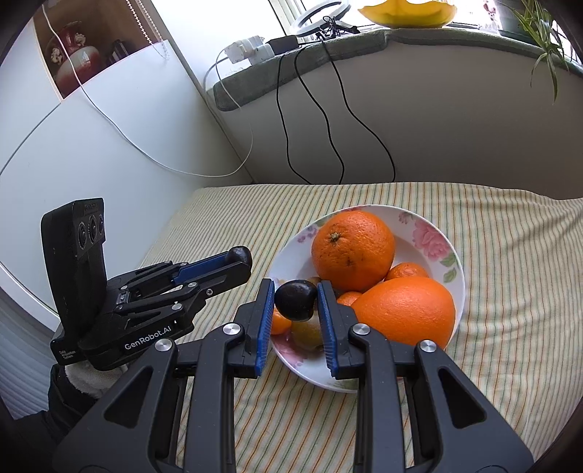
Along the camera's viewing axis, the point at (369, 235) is 7 in out.
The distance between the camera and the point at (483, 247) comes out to 7 in.
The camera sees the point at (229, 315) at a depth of 10 in.
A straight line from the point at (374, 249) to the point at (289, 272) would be 4 in long.
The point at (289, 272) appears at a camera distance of 9 in.
